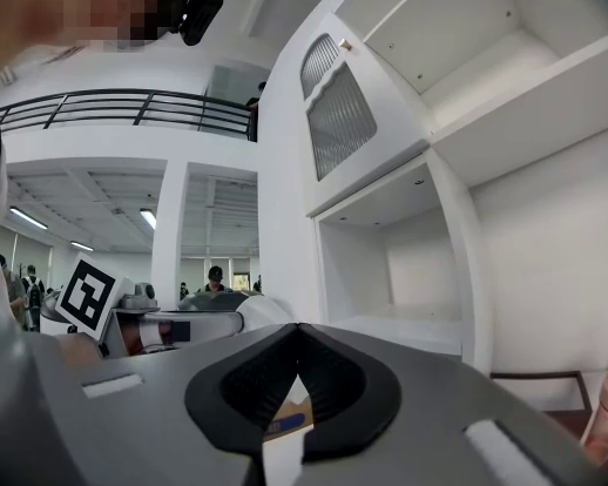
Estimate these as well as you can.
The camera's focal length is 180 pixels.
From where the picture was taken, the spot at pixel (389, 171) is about 24.4 cm away.
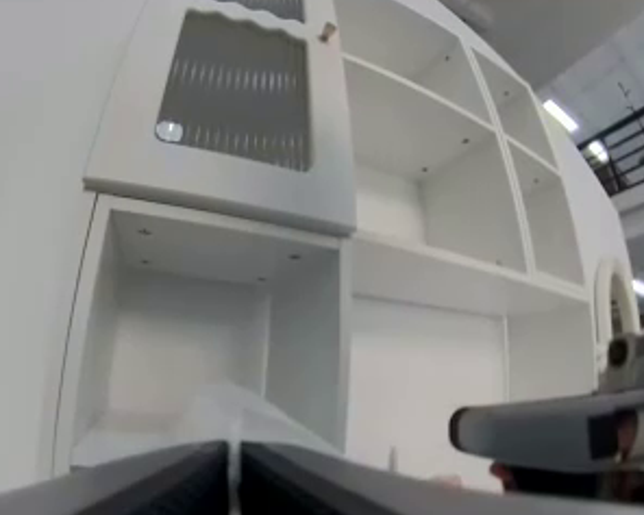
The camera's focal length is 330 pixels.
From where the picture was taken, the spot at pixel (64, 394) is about 20.6 cm away.
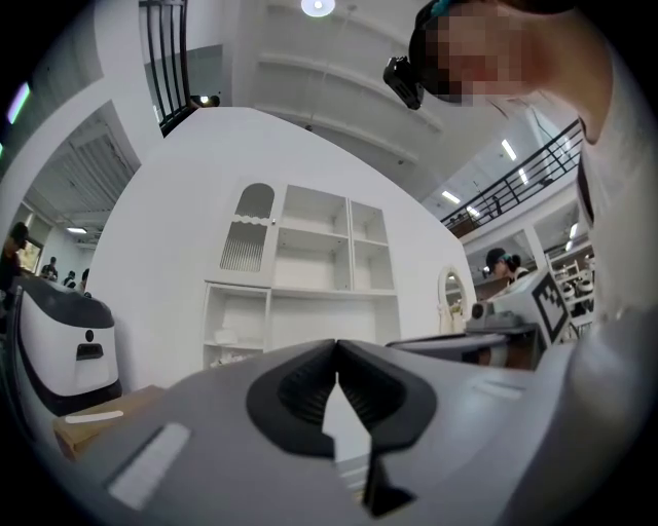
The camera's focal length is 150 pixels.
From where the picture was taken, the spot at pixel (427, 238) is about 158.9 cm away.
